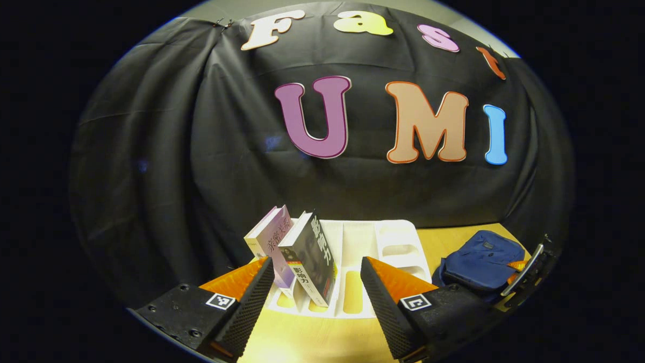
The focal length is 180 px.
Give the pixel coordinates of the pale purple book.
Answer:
(273, 241)

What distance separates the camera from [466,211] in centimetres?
54.3

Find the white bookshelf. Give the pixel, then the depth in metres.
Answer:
(368, 248), 0.417 metres

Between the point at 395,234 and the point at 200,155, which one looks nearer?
the point at 395,234

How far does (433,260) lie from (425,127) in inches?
19.55

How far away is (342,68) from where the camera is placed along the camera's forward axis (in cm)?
44.3

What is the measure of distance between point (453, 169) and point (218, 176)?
925 mm

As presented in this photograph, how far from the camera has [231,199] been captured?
657mm

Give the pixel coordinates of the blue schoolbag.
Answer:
(484,260)

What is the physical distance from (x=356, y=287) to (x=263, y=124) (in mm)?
664

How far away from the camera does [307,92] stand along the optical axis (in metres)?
0.496

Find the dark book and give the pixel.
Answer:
[313,258]

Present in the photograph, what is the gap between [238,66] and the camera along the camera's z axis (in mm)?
483

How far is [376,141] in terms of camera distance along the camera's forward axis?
20.45 inches

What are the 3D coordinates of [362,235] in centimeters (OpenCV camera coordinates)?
(10.2, 15.3, 40.7)

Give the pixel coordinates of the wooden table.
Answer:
(320, 345)

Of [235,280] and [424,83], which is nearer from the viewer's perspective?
[235,280]

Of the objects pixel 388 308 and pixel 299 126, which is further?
pixel 299 126

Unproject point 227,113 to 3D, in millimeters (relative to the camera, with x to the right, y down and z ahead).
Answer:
(-369, -303, 549)

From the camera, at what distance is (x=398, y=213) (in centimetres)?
60.9

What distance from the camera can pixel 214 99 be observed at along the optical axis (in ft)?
1.731

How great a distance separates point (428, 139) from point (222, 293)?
62.5 cm
